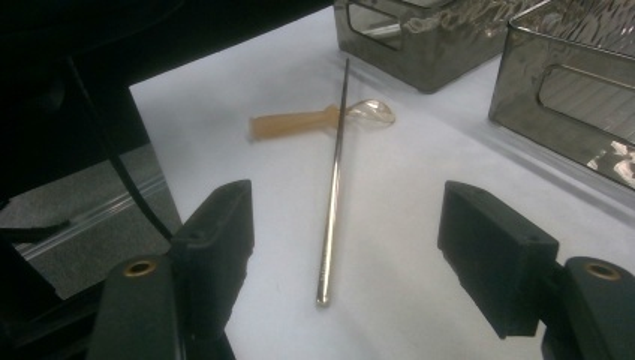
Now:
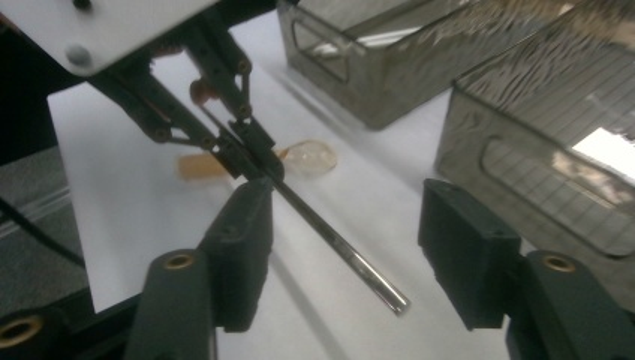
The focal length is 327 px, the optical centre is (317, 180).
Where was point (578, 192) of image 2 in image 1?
out of view
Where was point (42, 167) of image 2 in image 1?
[96, 179]
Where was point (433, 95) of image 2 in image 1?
[481, 61]
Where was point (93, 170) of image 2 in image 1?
[173, 137]
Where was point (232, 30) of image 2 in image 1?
[285, 27]
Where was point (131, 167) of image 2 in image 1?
[206, 133]
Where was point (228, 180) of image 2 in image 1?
[295, 138]
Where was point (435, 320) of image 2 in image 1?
hidden
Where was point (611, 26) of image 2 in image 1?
out of view
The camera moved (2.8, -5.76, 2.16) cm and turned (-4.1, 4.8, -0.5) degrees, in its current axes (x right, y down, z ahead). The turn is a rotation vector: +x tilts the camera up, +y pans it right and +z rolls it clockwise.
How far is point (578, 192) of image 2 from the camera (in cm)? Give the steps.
In image 1: out of view, so can't triangulate
Depth by eye ≈ 21.9 cm
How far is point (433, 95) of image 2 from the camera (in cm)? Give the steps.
In image 1: (481, 61)
Lens distortion: small
Corrected for the turn = (481, 61) rotated by (4.1, -4.8, 0.5) degrees = (453, 40)
Shift in y = 40 - 95 = -55 px
Pixels from centre = 40 - 180 = -140 px
Depth = (focal length × move down - pixels from centre × move ahead) / shift = (327 × (-5.76) - (-140) × 2.16) / (-55) = (-1883.52 - (-302.4)) / (-55) = -1581.12 / (-55) = 28.7 cm
